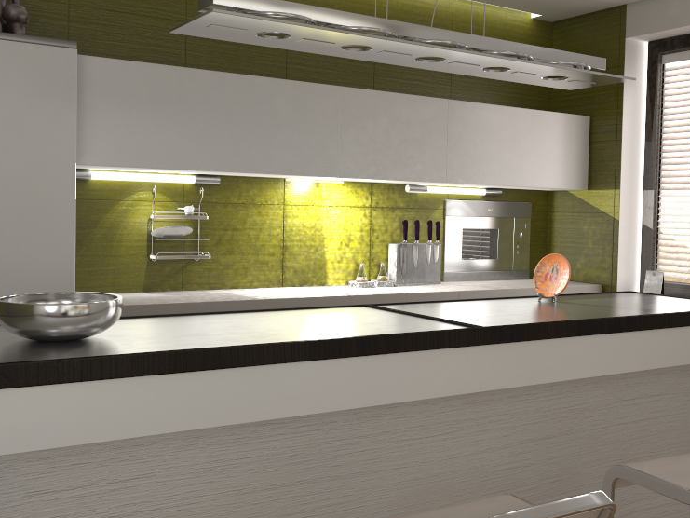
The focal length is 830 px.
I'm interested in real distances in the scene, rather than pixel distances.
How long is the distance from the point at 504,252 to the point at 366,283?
110 centimetres

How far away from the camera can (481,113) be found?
4338 millimetres

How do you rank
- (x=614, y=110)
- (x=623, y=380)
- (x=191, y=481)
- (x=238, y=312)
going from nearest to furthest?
1. (x=191, y=481)
2. (x=238, y=312)
3. (x=623, y=380)
4. (x=614, y=110)

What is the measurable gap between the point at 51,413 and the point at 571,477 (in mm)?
1937

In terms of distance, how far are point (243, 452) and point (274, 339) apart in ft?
1.16

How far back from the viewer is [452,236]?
4.69 meters

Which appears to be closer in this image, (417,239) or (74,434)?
(74,434)

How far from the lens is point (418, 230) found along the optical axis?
438 centimetres

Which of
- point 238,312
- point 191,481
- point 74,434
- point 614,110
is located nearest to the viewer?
point 74,434

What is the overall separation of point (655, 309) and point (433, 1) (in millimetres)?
2286

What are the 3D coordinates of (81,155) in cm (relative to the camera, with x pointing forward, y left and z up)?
(328, 104, 41)

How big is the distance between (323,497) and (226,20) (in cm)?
139

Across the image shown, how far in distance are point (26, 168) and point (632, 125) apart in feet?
10.6

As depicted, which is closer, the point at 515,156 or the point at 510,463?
the point at 510,463

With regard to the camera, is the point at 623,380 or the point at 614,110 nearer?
the point at 623,380

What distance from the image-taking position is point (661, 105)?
4596mm

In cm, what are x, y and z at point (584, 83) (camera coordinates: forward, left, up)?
(312, -92, 67)

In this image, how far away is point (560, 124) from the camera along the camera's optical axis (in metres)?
4.64

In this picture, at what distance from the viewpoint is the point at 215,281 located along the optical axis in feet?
13.0

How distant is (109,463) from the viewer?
212 centimetres

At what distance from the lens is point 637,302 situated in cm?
334

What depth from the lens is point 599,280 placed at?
475cm

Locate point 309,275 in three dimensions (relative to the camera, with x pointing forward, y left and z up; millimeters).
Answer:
(4237, 180, -83)
